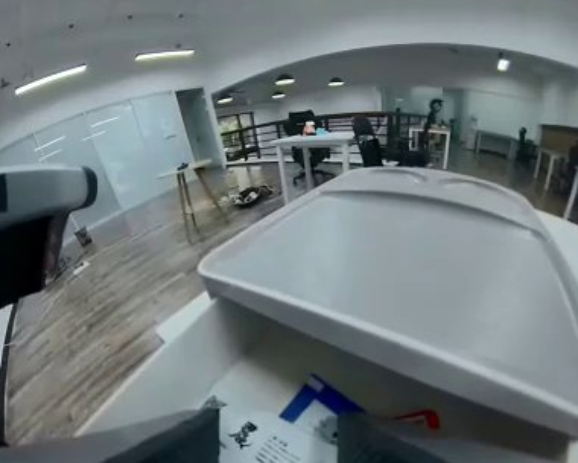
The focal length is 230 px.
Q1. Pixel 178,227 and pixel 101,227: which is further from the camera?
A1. pixel 101,227

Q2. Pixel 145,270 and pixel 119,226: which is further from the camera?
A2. pixel 119,226

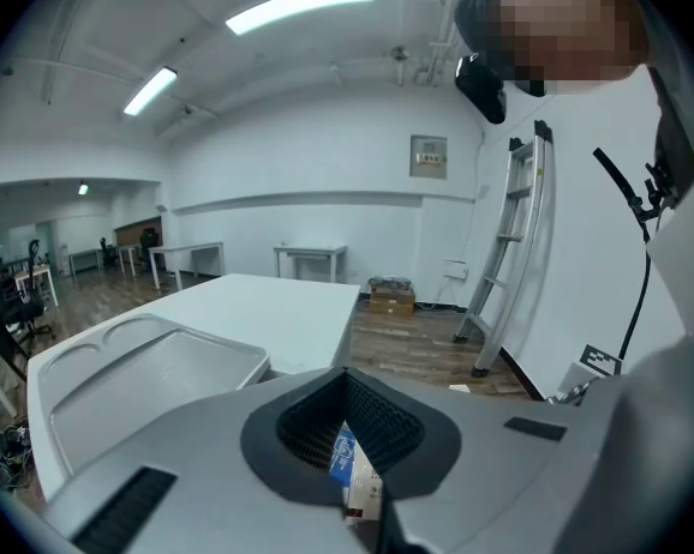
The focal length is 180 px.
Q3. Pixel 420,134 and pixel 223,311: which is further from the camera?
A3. pixel 420,134

